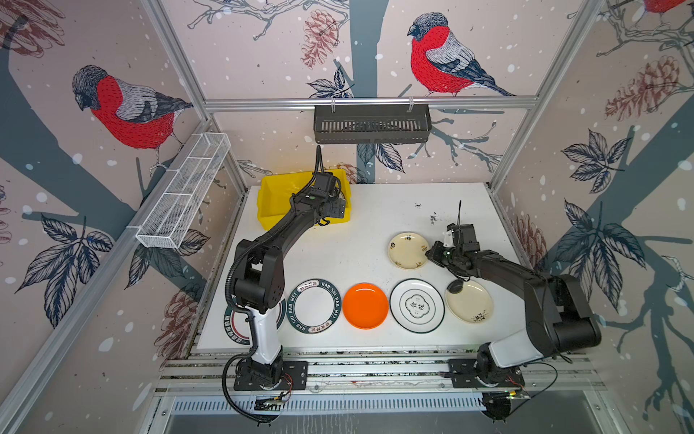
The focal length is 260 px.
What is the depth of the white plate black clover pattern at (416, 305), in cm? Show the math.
True size ≈ 19.6 cm
Opposite edges: (396, 325), (436, 285)
Size in pixels = √((436 - 396)² + (325 - 285)²) = 57 px
Distance = focal length × true size / size in pixels = 260 × 19.6 / 57 = 89.4 cm
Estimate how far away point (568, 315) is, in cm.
46.6
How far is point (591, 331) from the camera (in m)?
0.45
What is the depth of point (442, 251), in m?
0.84
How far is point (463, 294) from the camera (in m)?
0.90
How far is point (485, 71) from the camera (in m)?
0.91
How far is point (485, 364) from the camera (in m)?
0.66
